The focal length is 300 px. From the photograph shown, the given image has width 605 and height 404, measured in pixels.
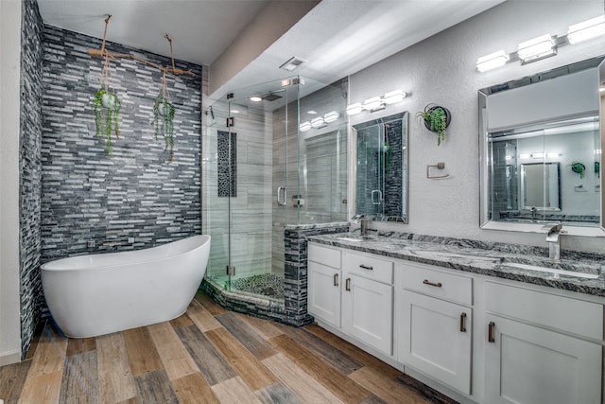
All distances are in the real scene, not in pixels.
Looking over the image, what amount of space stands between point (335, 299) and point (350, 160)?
1488 millimetres

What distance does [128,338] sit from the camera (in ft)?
8.34

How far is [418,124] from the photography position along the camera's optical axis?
104 inches

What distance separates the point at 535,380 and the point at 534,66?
1.87 metres

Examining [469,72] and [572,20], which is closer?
[572,20]

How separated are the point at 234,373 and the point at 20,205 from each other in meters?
1.97

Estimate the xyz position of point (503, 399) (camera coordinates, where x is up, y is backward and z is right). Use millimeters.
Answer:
(-1011, -1525, 1028)

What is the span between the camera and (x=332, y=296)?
2547mm

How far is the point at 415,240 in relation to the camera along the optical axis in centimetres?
260

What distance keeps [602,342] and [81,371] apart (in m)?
2.96

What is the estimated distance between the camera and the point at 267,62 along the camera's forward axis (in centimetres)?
296

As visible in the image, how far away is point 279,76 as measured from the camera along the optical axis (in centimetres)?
329

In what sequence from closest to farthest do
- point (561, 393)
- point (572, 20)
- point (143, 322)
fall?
point (561, 393) < point (572, 20) < point (143, 322)

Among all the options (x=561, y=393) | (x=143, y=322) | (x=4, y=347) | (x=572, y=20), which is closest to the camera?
(x=561, y=393)

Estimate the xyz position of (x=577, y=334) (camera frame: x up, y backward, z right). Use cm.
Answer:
(-58, -131, 121)

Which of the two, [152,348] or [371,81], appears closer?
[152,348]

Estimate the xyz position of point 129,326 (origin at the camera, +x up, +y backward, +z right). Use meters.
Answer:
(-1.13, -2.69, -1.56)

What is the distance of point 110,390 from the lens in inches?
73.3

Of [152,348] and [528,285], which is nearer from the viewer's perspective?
[528,285]

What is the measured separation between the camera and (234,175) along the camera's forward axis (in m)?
3.61

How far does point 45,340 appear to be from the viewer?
250cm

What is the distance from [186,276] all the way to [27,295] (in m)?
1.18

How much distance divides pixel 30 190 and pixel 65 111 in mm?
1002
